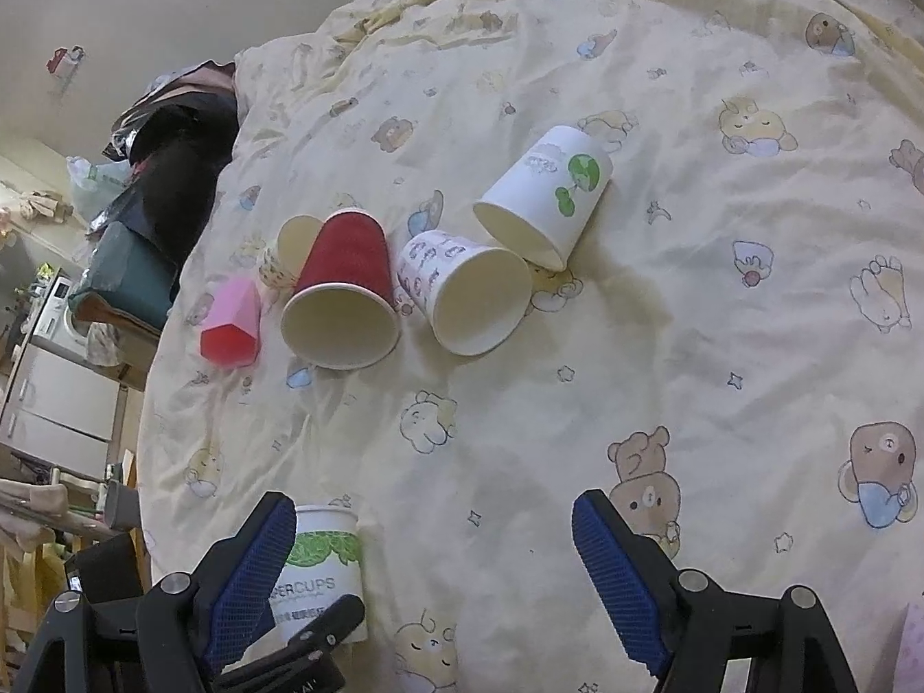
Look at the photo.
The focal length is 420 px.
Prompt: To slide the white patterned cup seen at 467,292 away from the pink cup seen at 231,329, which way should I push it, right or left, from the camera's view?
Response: Right

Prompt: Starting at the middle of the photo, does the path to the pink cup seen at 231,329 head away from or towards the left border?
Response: Towards

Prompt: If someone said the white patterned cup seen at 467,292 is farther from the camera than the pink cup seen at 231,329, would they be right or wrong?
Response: Wrong

